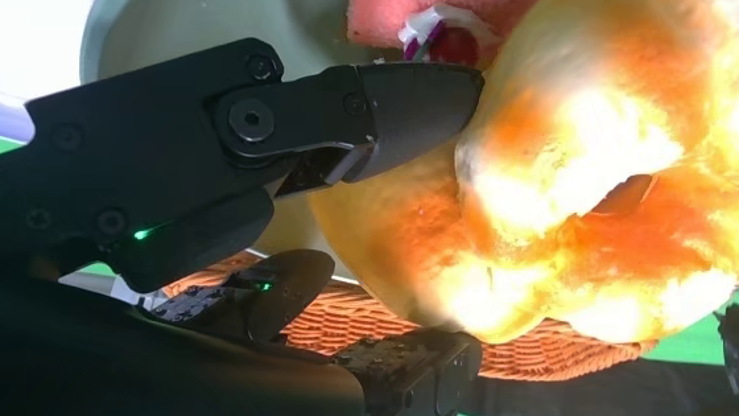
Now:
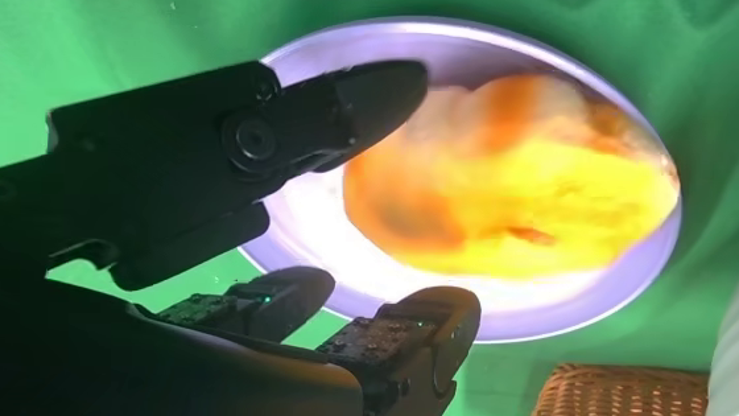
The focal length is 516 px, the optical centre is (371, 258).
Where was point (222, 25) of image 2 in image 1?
out of view
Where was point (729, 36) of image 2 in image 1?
out of view
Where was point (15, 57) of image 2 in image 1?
out of view
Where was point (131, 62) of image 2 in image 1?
out of view
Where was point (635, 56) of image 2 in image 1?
out of view
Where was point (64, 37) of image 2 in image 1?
out of view
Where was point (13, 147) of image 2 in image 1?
out of view
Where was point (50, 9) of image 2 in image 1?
out of view
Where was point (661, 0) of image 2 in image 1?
out of view
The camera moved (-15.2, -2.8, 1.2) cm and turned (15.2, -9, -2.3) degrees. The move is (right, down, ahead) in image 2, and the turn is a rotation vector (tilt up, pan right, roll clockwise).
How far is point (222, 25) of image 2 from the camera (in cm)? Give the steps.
Same point in image 1: out of view, so can't triangulate
Depth by eye ≈ 18.7 cm
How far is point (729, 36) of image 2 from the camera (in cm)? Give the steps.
Same point in image 1: out of view, so can't triangulate
Depth by eye ≈ 15.5 cm
